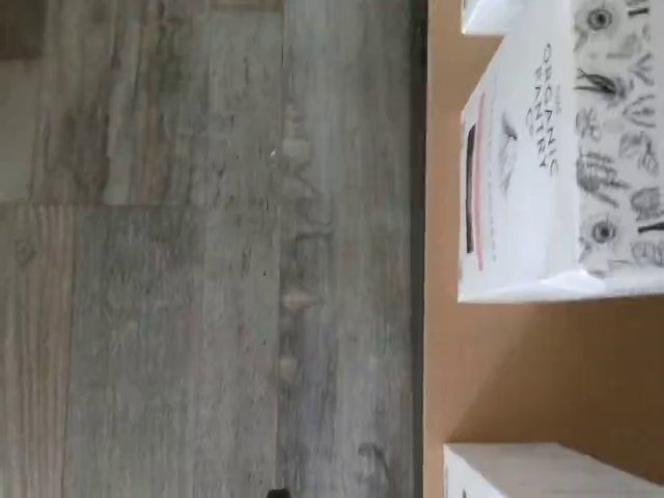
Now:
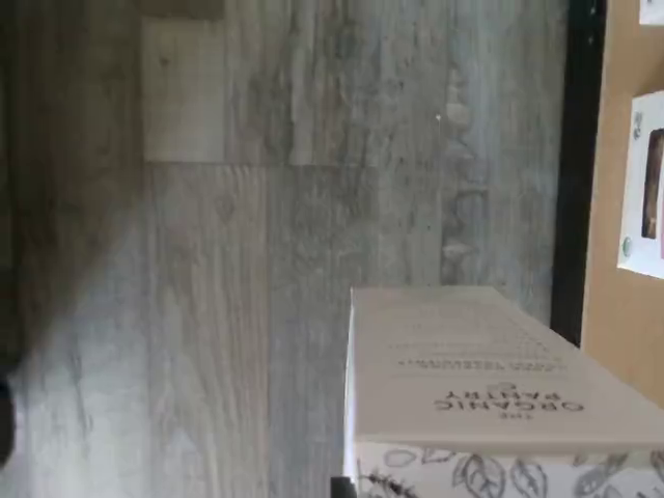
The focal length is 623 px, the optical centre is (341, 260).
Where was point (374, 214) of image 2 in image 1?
[199, 258]
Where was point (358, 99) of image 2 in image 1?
[183, 133]
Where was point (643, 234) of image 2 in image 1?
[468, 250]
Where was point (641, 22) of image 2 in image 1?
[463, 32]
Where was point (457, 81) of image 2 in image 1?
[293, 115]
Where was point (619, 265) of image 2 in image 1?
[459, 297]
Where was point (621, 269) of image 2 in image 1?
[465, 303]
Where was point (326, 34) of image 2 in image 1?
[149, 69]
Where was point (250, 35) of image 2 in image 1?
[68, 71]
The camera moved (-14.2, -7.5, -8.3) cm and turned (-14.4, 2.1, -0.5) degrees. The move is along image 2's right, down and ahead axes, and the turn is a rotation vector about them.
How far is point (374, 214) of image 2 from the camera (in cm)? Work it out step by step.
Match in image 1: (199, 258)
Lens distortion: small
With the camera's turn undone = (199, 258) rotated by (14.4, -2.1, 0.5) degrees = (170, 96)
Disparity in x = 170 − 374 = -204 px
Pixels from centre = 170 − 341 = -171 px
Depth = (focal length × move right − pixels from centre × move ahead) ÷ disparity = (623 × (-14.2) − (-171) × (-8.3)) ÷ (-204) = (-8846.6 − 1419.3) ÷ (-204) = -10265.9 ÷ (-204) = 50.3 cm
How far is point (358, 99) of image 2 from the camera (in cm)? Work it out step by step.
Match in image 1: (183, 133)
Lens distortion: small
With the camera's turn undone = (183, 133) rotated by (14.4, -2.1, 0.5) degrees = (145, -47)
Disparity in x = 145 − 358 = -213 px
Pixels from centre = 145 − 341 = -196 px
Depth = (focal length × move right − pixels from centre × move ahead) ÷ disparity = (623 × (-14.2) − (-196) × (-8.3)) ÷ (-213) = (-8846.6 − 1626.8) ÷ (-213) = -10473.4 ÷ (-213) = 49.2 cm
